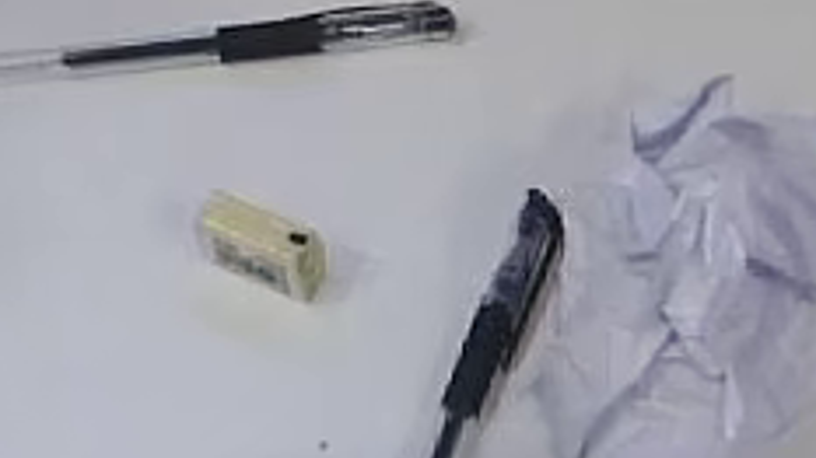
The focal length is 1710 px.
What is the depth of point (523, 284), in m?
0.446
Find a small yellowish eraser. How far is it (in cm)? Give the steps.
Position in the image: (246, 239)
Edges: (201, 221), (324, 272)
Apparent span = √((324 - 201)² + (272 - 221)²) = 133 px
True span ≈ 3.5 cm
Depth = focal length · true span / apparent span = 1710 · 3.5 / 133 = 45.0 cm
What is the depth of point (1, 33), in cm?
50.9
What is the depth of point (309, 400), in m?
0.442
